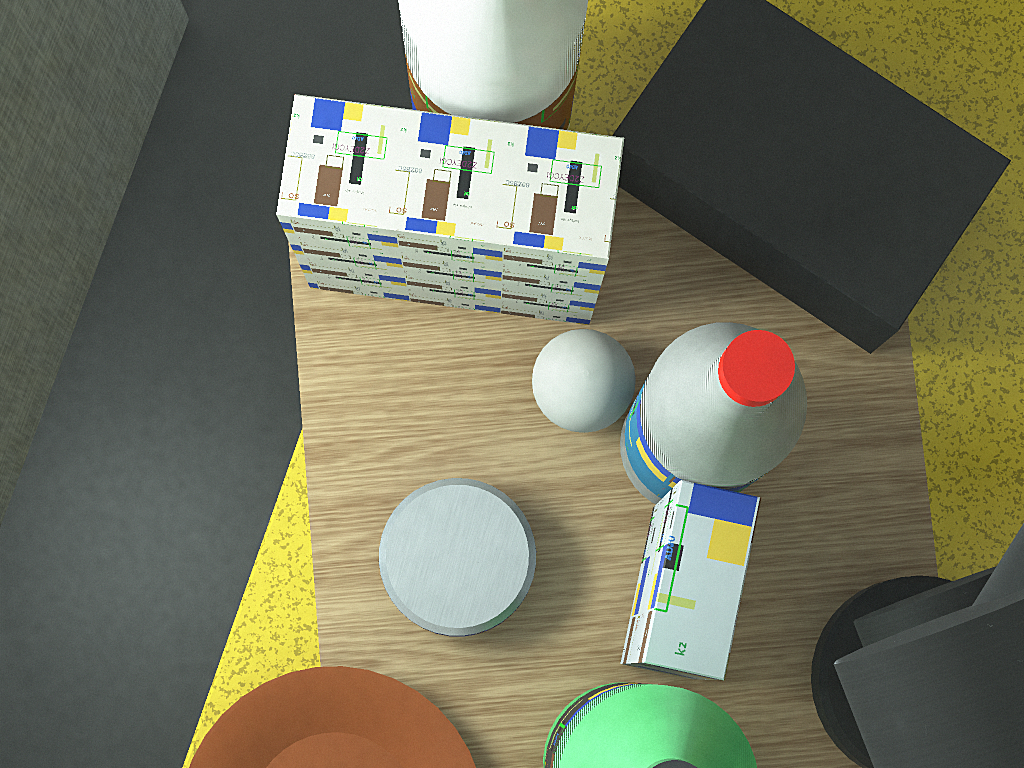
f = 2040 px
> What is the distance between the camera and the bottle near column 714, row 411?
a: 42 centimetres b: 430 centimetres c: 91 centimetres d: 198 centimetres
c
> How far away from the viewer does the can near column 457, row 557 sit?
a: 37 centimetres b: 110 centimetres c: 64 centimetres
b
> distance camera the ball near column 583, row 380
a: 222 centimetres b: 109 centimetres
b
